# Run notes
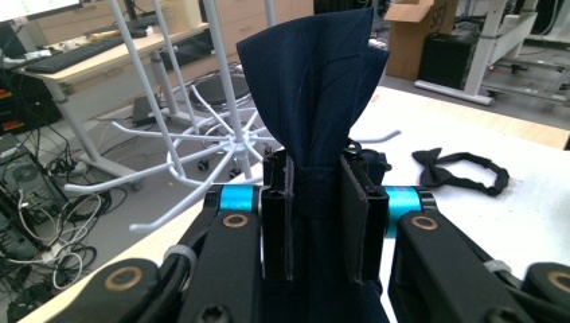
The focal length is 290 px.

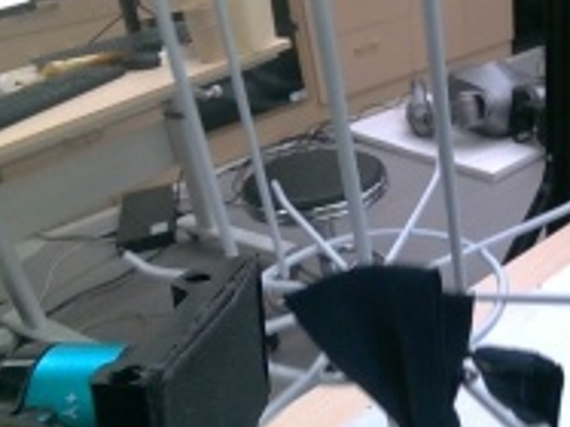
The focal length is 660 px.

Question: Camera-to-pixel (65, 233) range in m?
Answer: ~2.58 metres

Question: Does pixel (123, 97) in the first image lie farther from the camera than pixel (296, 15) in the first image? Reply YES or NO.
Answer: NO

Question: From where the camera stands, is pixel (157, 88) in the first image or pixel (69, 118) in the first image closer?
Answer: Pixel (69, 118) in the first image

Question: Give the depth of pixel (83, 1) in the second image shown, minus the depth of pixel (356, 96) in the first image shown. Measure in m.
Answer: 2.35 metres

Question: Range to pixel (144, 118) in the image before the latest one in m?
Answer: ~2.06 metres

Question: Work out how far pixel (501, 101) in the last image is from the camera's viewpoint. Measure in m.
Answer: ~2.38 metres

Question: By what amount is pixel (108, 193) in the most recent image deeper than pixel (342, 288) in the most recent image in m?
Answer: ~1.80 metres

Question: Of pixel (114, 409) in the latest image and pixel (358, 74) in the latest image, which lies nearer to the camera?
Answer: Pixel (114, 409) in the latest image

